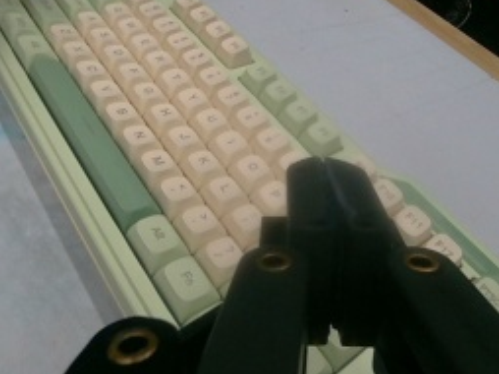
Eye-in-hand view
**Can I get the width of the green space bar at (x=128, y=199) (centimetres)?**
1.7

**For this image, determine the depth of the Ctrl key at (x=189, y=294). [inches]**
6.3

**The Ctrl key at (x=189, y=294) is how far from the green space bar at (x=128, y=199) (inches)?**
2.0

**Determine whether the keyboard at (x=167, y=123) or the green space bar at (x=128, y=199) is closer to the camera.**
green space bar

